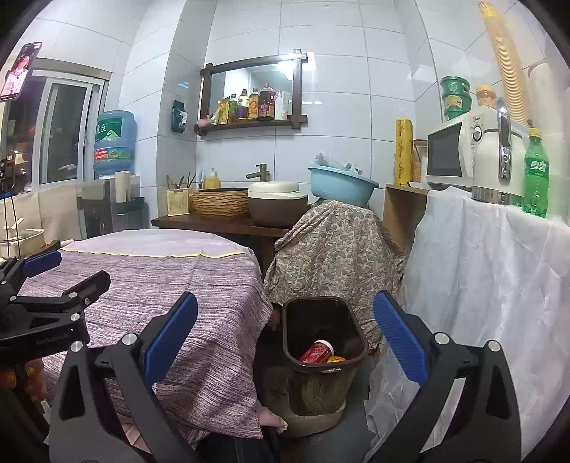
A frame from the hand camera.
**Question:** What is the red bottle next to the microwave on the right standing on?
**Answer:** The bottle there is green, not red; it stands on a surface covered in whitish plastic.

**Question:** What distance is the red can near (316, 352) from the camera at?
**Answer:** Depth: 61.9 centimetres.

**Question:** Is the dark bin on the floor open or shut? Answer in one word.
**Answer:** Open

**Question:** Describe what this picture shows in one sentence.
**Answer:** A black gripper with blue pads is in a white-tiled room with cloth-draped surfaces, a dark bin on the floor, a framed mirror or shelf holding bottles on the wall, and a white microwave on the right.

